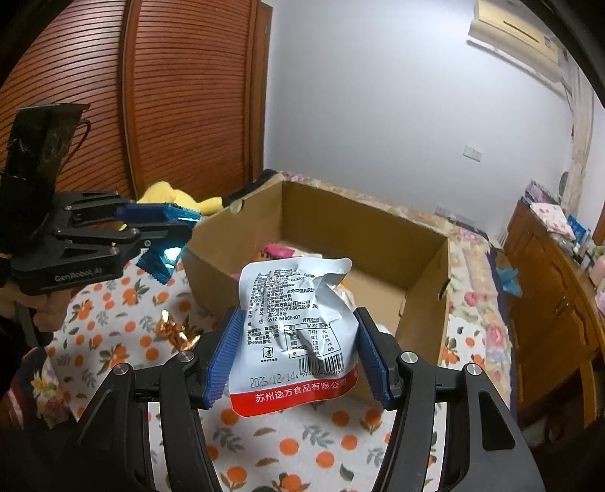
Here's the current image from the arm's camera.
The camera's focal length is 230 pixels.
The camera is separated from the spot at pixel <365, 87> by 5.0 ft.
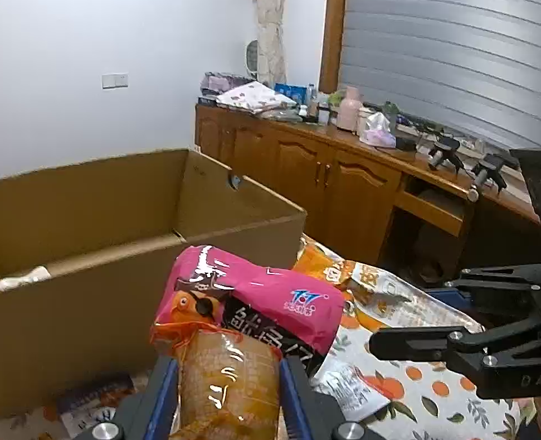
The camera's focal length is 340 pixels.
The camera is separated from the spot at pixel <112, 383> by 0.7 ft.
